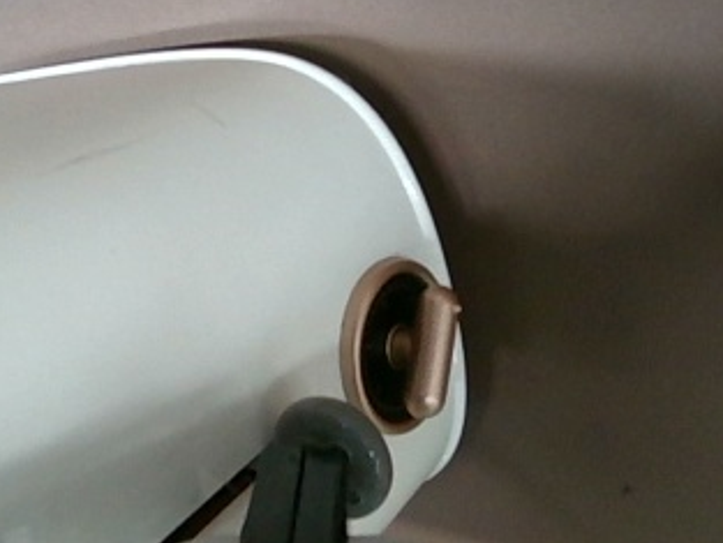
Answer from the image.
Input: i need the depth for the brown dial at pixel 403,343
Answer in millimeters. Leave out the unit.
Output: 205
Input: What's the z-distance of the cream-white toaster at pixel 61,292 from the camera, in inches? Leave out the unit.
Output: 5.9
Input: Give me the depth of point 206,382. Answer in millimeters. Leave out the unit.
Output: 163
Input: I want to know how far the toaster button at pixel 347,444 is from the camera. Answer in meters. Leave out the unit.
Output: 0.160
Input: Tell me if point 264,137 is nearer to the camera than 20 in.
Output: yes
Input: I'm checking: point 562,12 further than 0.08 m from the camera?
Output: yes
